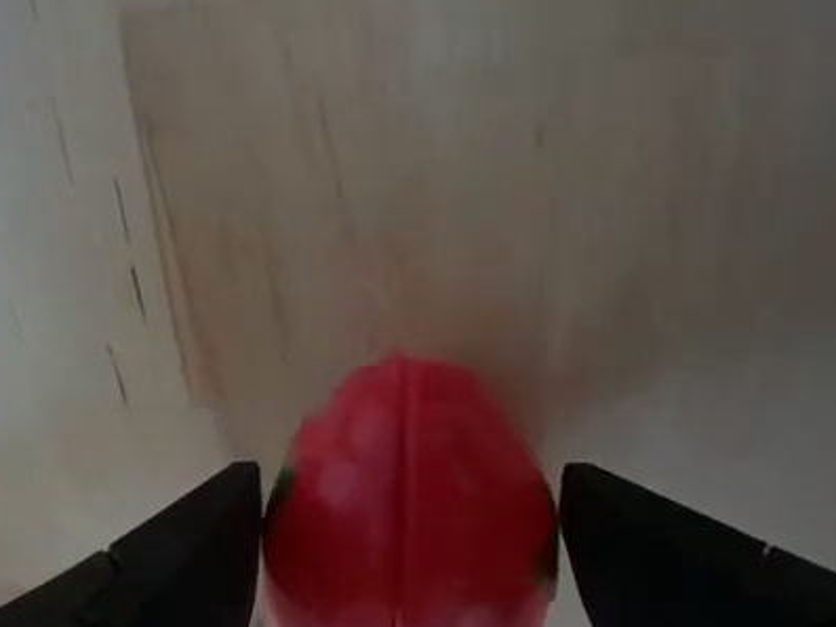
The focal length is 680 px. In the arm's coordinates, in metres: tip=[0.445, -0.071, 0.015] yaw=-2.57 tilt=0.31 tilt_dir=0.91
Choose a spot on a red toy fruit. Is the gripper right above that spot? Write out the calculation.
Red toy fruit: pixel (413, 512)
Spot straight below the gripper: (413, 499)
Error right in the picture ~ 0.003 m
Error up in the picture ~ 0.011 m
Picture right, in the arm's axes = (cos(yaw), sin(yaw)) = (cos(-2.57), sin(-2.57)) = (-0.841, -0.541)
Picture up, in the arm's axes = (-sin(yaw), cos(yaw)) = (0.541, -0.841)
Move = error right * picture right + error up * picture up = 0.003 * (-0.841, -0.541) + 0.011 * (0.541, -0.841) = (0.003, -0.011) m
Goal = tip + move = (0.445, -0.071) + (0.003, -0.011) = (0.448, -0.082) m
Length of the move = sqrt(0.003**2 + (-0.011)**2) = 0.011 m
Lined up (within 0.02 m)? 0.011 < 0.02, so yes
